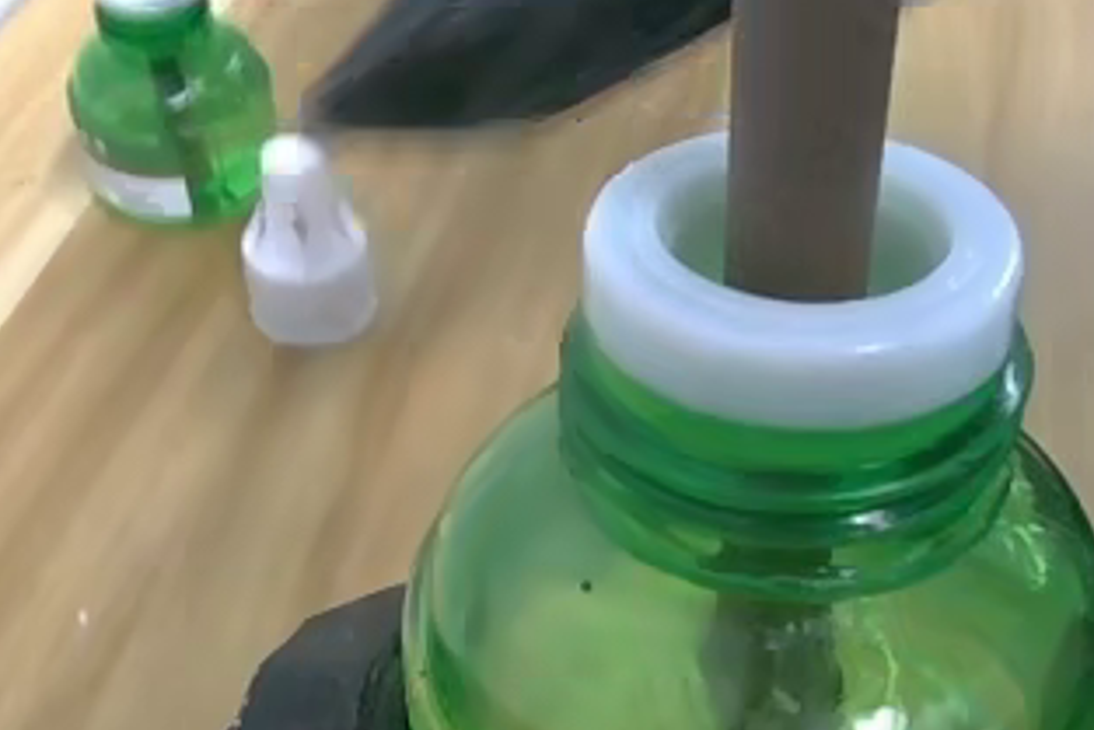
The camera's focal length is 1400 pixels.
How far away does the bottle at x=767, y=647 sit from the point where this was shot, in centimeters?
Roughly 6.8 centimeters from the viewpoint.
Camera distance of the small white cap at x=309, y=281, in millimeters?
About 288 millimeters from the camera.
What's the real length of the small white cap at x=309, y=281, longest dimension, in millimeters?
44 millimeters end to end.
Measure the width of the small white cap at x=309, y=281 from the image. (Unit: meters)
roughly 0.026 meters
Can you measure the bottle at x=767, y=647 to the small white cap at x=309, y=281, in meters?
About 0.237 meters apart.
